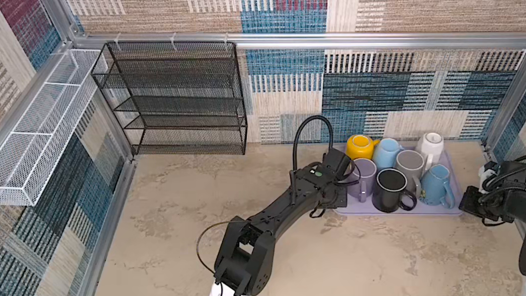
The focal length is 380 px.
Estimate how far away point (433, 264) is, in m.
0.970
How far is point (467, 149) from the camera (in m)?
1.223
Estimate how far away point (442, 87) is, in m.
1.125
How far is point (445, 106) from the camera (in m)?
1.172
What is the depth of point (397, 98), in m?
1.149
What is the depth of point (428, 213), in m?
1.068
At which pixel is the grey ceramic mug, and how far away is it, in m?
(412, 162), 1.030 m
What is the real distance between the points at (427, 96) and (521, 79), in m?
0.250
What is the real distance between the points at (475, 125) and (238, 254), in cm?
92.8
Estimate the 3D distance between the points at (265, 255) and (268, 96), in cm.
61.7
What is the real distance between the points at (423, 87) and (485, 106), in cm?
22.0
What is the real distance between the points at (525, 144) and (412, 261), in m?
0.500
